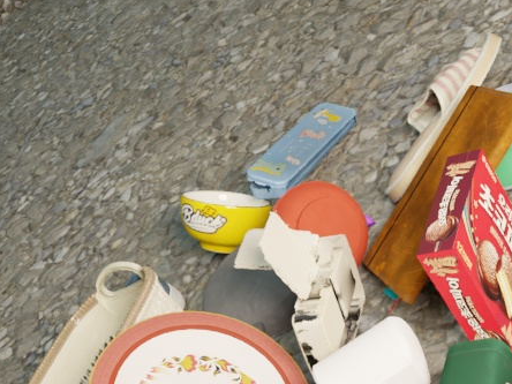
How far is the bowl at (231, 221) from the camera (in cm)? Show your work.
Edge pixels: (180, 212), (270, 212)
True size parallel to the image plane ≈ 11.5 cm
Size in the image = 270 - 180 = 90 px
Focal length ≈ 1060 px
Depth = focal length × true size / size in the image = 1060 × 11.5 / 90 = 135.4 cm
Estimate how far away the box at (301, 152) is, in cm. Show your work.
Edge pixels: (252, 194), (346, 106)
True size parallel to the image plane ≈ 17.1 cm
Size in the image = √((346 - 252)² + (194 - 106)²) = 129 px
Depth = focal length × true size / size in the image = 1060 × 17.1 / 129 = 140.5 cm
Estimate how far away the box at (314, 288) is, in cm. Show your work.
Edge pixels: (267, 219), (355, 335)
True size parallel to the image plane ≈ 15.2 cm
Size in the image = √((355 - 267)² + (335 - 219)²) = 146 px
Depth = focal length × true size / size in the image = 1060 × 15.2 / 146 = 110.4 cm
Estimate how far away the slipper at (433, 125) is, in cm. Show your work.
Edge pixels: (496, 35), (385, 192)
True size parallel to the image plane ≈ 23.5 cm
Size in the image = √((496 - 385)² + (192 - 35)²) = 192 px
Depth = focal length × true size / size in the image = 1060 × 23.5 / 192 = 129.7 cm
